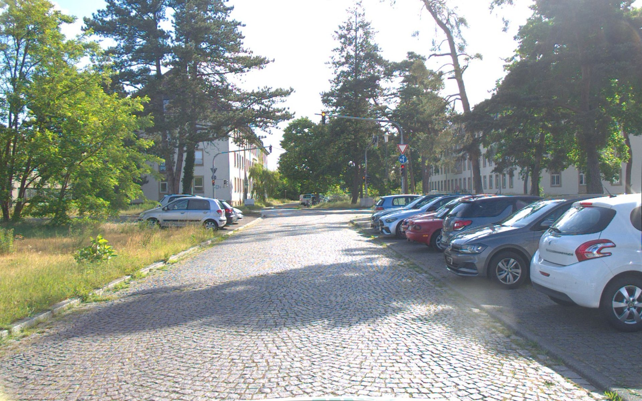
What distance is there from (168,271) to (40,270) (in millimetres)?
2493

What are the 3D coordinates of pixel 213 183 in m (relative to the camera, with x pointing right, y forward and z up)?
(-13.09, 62.72, 1.55)

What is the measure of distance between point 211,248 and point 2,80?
44.3ft

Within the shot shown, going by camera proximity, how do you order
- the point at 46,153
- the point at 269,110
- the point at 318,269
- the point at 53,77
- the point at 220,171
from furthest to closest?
the point at 220,171
the point at 269,110
the point at 53,77
the point at 46,153
the point at 318,269

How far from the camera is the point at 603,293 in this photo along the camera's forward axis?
239 inches

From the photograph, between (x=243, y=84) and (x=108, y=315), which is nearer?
(x=108, y=315)

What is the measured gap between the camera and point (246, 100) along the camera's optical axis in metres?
44.9

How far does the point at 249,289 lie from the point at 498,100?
19.4 m

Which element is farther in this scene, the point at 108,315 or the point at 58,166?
the point at 58,166

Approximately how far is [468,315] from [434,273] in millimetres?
3744

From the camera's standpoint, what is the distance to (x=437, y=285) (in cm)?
957

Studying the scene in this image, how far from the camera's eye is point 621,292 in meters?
6.35

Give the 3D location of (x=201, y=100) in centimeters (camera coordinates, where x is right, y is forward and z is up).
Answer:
(-1044, 4504, 768)

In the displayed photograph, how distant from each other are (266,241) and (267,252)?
416cm

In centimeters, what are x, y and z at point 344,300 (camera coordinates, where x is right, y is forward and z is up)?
(27, 780, -143)

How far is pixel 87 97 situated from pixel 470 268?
1778 cm

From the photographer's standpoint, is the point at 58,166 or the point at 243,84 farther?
the point at 243,84

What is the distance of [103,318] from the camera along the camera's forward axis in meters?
7.16

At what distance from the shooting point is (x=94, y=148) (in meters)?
21.6

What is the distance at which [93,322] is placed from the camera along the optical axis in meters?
6.88

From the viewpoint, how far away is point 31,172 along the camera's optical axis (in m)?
22.7

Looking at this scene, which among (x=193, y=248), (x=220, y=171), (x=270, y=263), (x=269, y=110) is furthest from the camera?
(x=220, y=171)

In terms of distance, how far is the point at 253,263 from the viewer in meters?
12.4
